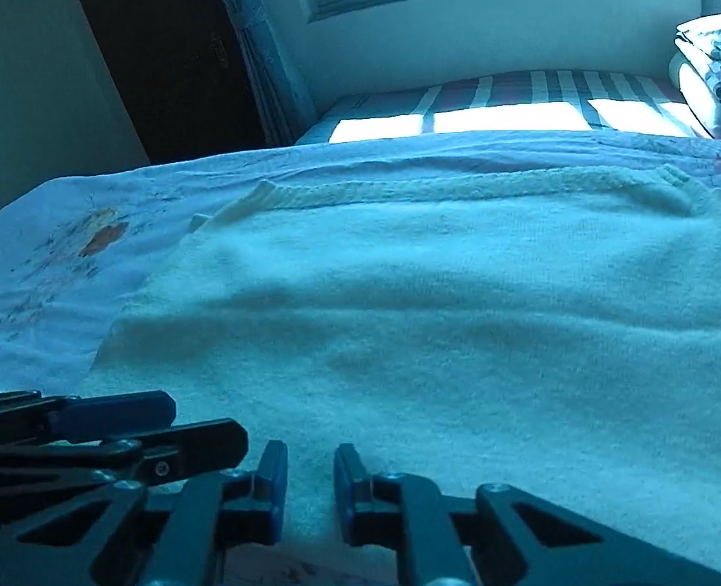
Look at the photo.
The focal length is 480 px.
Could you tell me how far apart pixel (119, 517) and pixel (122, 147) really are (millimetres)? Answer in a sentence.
Measured point to point, pixel (119, 517) and pixel (122, 147) are 2753 mm apart.
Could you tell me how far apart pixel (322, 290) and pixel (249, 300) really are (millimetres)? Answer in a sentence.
Measured point to point, pixel (322, 290) and pixel (249, 300) are 45 mm apart.
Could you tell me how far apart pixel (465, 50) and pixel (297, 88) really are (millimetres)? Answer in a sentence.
Measured point to point, pixel (465, 50) and pixel (297, 88) are 698 mm apart.
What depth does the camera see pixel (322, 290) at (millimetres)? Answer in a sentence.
Pixel (322, 290) is at a depth of 268 mm.
